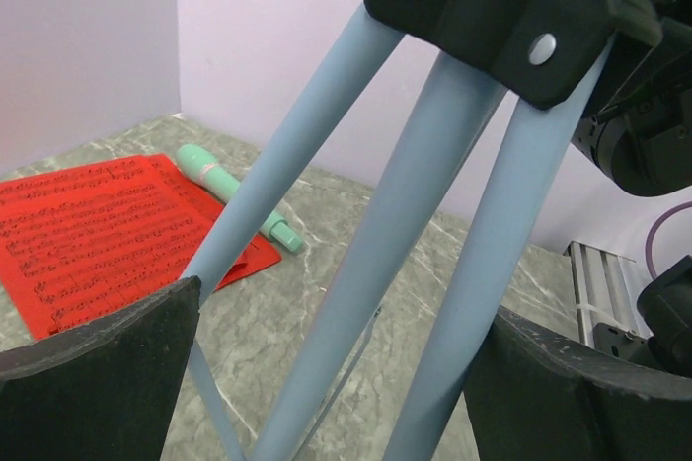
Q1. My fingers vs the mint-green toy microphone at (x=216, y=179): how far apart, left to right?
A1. left: 6.1 inches

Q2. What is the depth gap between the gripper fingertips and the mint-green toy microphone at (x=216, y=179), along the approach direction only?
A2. roughly 12.7 inches

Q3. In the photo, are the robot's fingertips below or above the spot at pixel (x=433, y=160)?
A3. below

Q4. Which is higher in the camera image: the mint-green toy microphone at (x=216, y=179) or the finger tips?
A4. the mint-green toy microphone at (x=216, y=179)

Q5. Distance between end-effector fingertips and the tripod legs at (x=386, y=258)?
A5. roughly 1.6 inches

